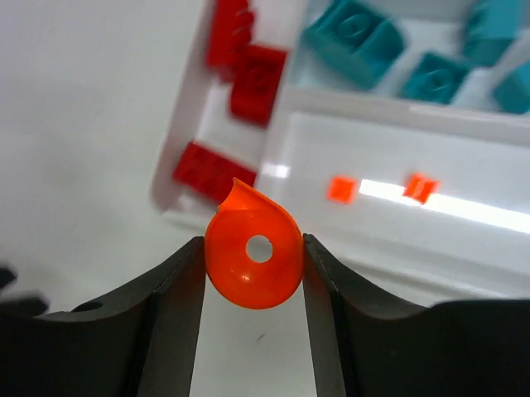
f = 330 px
How far apart are the fingertips and the white tray seen at x=462, y=248, in cm?
14.5 centimetres
What distance lies between the tiny orange square seen at x=341, y=192 and the tips of the gripper, in cm?
10.5 centimetres
Which way, and how far, should the hand shift sideways to be centered on the small orange lego seen at x=420, y=188, in cm?
right by 10.9 centimetres
11 centimetres forward along the gripper axis — would that still leave it short of the small orange lego seen at x=420, y=188?
no
